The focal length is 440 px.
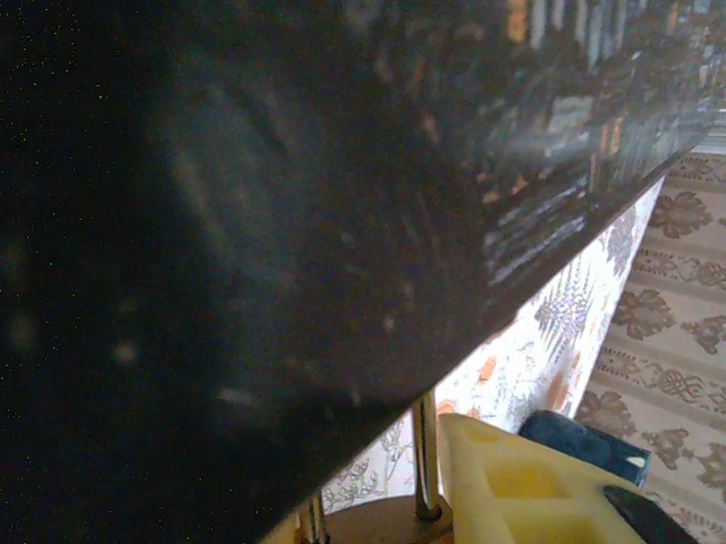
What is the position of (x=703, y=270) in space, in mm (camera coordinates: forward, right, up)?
(539, 415, 3)

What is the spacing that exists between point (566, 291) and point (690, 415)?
11.47 inches

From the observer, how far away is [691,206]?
57.1 centimetres

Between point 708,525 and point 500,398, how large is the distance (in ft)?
1.168

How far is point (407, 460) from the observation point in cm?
22.6

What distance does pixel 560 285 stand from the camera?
1.119 ft

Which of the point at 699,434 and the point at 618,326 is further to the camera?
the point at 618,326

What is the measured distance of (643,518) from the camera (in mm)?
55

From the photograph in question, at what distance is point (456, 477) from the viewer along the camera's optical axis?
0.214ft

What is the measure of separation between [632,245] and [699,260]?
11.5cm

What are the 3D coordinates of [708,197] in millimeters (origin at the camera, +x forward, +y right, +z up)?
(564, 440, 97)

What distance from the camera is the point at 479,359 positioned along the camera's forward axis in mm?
259

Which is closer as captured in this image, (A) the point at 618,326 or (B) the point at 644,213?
(B) the point at 644,213

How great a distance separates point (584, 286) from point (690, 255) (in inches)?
10.52

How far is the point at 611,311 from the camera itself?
20.28 inches

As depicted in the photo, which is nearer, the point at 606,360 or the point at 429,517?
the point at 429,517

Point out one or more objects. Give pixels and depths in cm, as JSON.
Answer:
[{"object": "thin silvery shackle", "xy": [422, 452], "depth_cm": 8.3}]

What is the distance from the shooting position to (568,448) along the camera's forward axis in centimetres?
33.8
